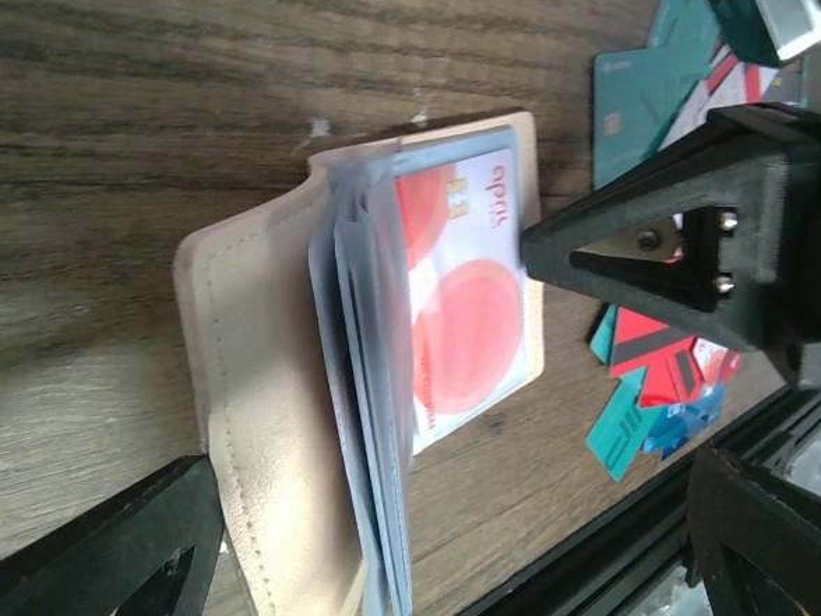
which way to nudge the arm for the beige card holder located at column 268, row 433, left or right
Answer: left
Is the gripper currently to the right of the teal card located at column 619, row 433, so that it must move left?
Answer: no
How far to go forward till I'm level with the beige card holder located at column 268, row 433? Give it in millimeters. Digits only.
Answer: 11
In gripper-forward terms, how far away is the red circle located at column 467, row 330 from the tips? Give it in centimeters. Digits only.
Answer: 8.8
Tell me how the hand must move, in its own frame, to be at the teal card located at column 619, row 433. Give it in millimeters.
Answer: right 88 / down 123 / forward 160
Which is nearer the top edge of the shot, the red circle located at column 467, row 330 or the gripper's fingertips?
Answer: the red circle located at column 467, row 330
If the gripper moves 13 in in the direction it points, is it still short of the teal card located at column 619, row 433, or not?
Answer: no
